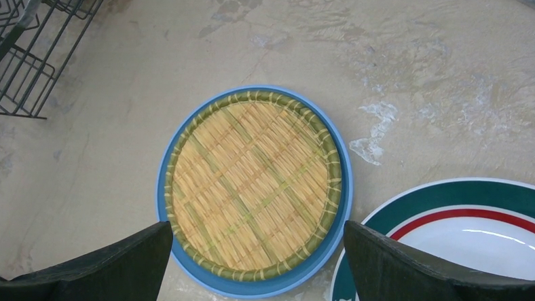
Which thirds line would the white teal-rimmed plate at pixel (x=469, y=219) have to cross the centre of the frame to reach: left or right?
left
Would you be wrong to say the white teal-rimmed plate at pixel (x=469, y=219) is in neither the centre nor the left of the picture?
no
